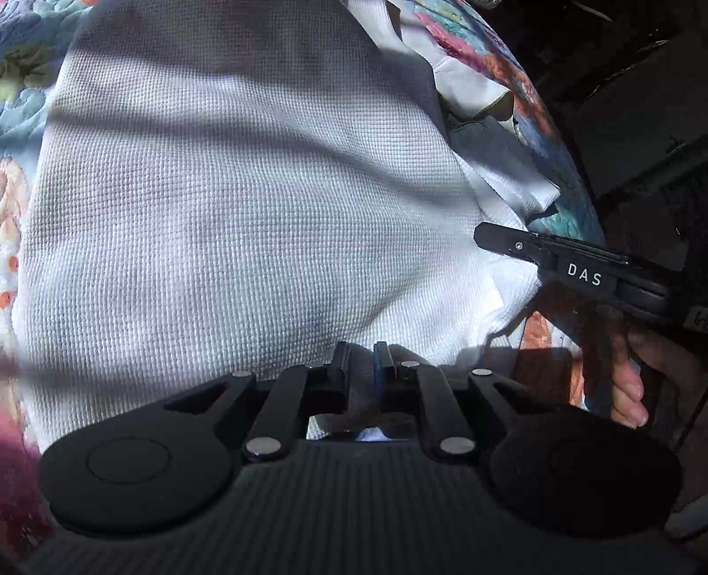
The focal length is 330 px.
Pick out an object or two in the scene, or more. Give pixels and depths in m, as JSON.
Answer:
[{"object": "floral quilt", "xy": [570, 176], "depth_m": 0.397}]

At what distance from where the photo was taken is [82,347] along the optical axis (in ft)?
0.328

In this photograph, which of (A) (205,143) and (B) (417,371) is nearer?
(B) (417,371)

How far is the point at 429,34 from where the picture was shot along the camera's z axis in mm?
313

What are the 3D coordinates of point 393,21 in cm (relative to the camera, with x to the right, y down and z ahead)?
(4.1, -29.0, 29.7)

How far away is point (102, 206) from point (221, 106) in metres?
0.086

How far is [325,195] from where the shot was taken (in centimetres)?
17.8

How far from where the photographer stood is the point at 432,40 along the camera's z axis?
1.019 ft

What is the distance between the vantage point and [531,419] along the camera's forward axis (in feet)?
0.210

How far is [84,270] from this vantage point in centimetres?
11.0

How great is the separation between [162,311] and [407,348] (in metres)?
0.132

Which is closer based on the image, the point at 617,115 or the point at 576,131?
the point at 617,115

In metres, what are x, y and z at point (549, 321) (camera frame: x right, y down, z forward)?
(0.180, 0.044, 0.272)

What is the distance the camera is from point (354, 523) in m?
0.043

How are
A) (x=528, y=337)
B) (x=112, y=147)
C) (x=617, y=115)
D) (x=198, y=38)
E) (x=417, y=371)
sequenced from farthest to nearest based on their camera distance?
(x=617, y=115) > (x=528, y=337) > (x=198, y=38) > (x=112, y=147) > (x=417, y=371)

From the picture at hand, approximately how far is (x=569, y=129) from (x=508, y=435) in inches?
133.36

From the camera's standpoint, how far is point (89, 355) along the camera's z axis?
10.2cm

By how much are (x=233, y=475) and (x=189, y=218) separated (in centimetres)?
12.1
